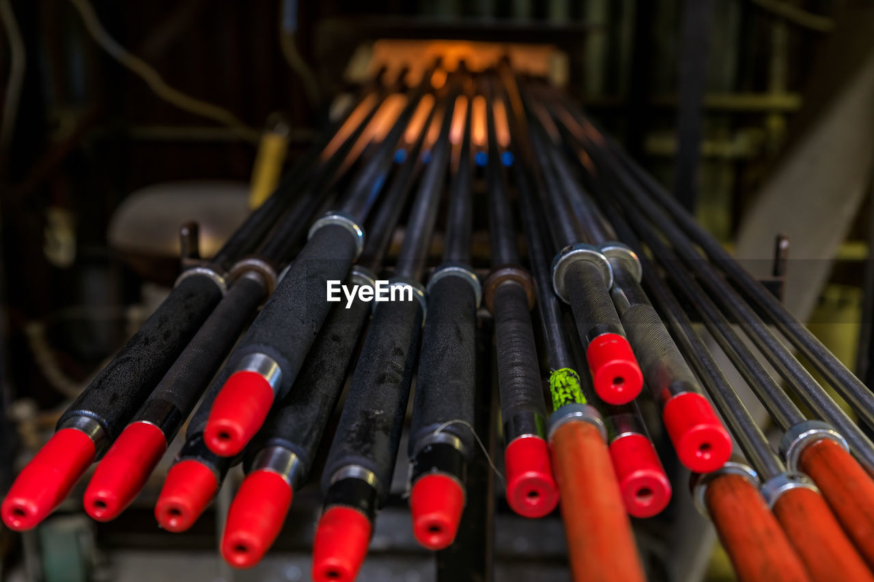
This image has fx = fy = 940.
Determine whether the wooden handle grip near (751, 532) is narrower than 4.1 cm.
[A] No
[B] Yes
B
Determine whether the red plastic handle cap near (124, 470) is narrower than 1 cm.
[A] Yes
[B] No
B
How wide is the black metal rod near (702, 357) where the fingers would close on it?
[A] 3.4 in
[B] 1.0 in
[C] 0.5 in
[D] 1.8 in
C
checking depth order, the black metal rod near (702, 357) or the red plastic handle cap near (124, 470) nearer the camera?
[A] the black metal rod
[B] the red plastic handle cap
B
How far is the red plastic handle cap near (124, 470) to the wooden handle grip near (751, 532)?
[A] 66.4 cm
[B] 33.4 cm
B
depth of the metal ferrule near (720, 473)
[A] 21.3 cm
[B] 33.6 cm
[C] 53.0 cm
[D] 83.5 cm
C
